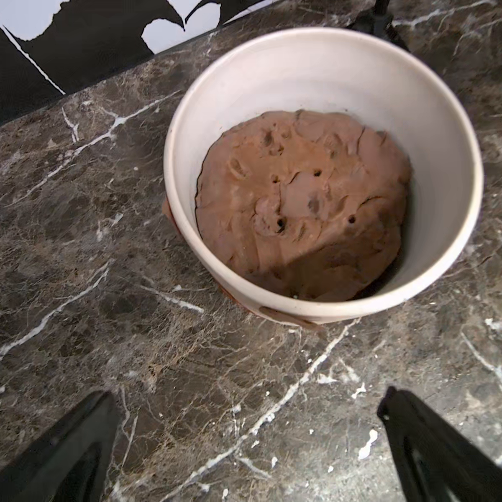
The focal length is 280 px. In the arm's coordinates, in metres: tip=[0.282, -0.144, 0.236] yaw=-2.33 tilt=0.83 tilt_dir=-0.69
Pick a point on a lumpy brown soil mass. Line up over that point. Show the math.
Lumpy brown soil mass: pixel (304, 178)
Going straight down, the gripper lands at: (264, 371)
Gap right in the image ≈ 0.041 m
Gap up in the image ≈ 0.146 m
Image right, in the arm's axes = (cos(yaw), sin(yaw)) = (cos(-2.33), sin(-2.33)) = (-0.688, -0.725)
Image up, in the arm's axes = (-sin(yaw), cos(yaw)) = (0.725, -0.688)
Move = gap right * image right + gap up * image up = 0.041 * (-0.688, -0.725) + 0.146 * (0.725, -0.688) = (0.078, -0.130) m
Goal = tip + move = (0.282, -0.144) + (0.078, -0.130) = (0.360, -0.274) m
Distance to move = sqrt(0.078^2 + (-0.130)^2) = 0.152 m
Lined up already (within 0.02 m)? 0.152 >= 0.02, so no
